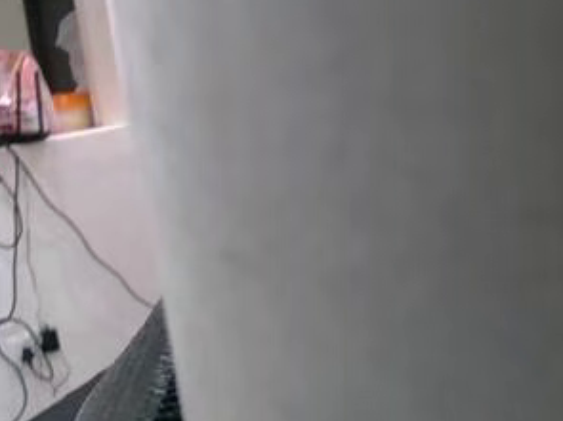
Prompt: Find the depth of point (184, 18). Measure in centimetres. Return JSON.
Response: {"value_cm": 4.8}

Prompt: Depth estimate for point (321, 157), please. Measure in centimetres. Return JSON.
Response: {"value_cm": 4.7}

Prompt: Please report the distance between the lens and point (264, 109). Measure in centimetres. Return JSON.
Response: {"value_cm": 4.7}

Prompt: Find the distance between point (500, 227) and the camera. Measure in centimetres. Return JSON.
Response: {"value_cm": 4.7}

